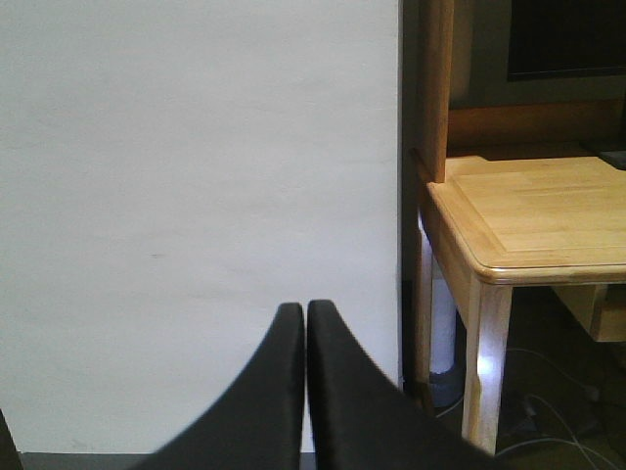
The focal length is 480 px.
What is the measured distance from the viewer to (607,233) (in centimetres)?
61.7

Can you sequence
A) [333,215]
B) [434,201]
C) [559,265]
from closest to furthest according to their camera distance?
1. [559,265]
2. [434,201]
3. [333,215]

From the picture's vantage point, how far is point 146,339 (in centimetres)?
98.1

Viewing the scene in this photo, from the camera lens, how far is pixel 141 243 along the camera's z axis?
0.897m

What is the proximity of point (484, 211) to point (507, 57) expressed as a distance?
29.4 cm

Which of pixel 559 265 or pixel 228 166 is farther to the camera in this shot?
pixel 228 166

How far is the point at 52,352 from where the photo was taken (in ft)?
3.323

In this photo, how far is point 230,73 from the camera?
2.524ft

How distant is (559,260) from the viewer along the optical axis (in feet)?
1.846

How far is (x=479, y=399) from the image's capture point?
2.164 feet

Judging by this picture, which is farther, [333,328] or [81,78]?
[81,78]

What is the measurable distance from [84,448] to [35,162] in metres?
0.676

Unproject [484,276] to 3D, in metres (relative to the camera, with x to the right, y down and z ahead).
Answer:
(0.209, 0.072, 0.565)

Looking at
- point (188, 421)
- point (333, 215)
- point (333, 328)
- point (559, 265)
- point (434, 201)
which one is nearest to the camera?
point (333, 328)

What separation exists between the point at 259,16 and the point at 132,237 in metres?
0.450

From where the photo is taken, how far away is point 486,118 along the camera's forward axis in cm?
98.9

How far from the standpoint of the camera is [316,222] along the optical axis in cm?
86.2

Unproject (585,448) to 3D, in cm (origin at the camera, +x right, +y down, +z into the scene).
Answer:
(66.3, 55.2, 115.3)

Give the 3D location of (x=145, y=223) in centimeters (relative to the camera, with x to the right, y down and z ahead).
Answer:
(-28.6, 1.7, 88.1)

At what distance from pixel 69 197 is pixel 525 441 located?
1.158 meters

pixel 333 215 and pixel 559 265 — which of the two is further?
pixel 333 215

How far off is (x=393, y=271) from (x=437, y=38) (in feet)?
1.322

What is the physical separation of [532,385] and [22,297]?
1281 millimetres
